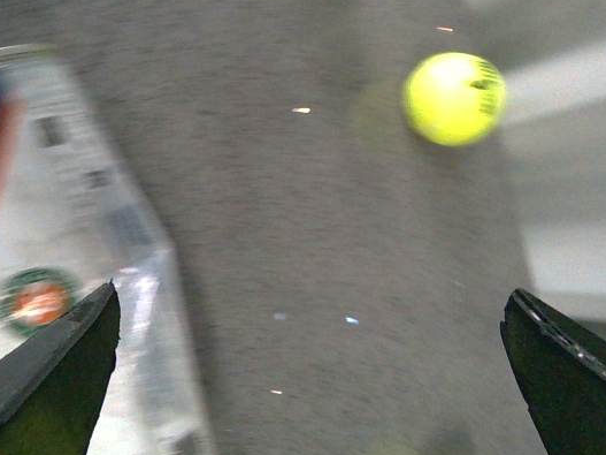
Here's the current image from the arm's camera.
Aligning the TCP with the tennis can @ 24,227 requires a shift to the left.
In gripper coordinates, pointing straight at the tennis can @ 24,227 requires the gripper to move down.
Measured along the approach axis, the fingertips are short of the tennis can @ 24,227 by 9.6 cm.
